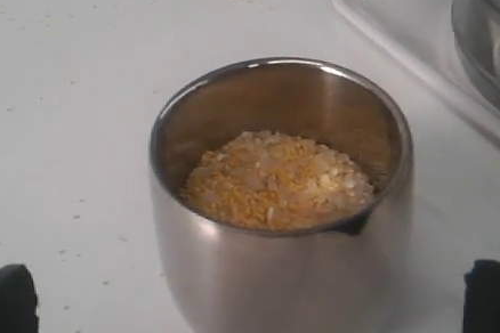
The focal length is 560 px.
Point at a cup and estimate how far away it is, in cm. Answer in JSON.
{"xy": [283, 302], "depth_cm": 14.3}
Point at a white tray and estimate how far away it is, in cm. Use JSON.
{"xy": [397, 1], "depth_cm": 32.9}
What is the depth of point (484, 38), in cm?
24.5
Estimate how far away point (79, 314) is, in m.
0.199
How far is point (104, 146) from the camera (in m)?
0.261
